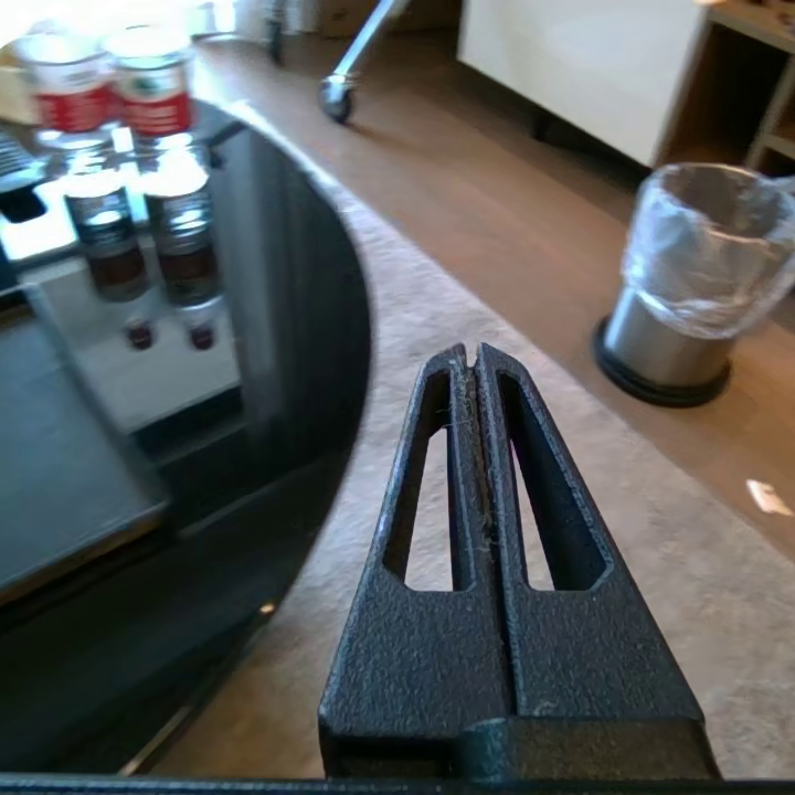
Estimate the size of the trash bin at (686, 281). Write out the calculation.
Actual size ~ 36.6 cm
Endpoints: (614, 381), (764, 176)
Size in the image = sqrt((764 - 614)**2 + (381 - 176)**2) = 254 px
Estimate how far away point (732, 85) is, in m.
1.354
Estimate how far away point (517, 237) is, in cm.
143.8
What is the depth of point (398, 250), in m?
1.373
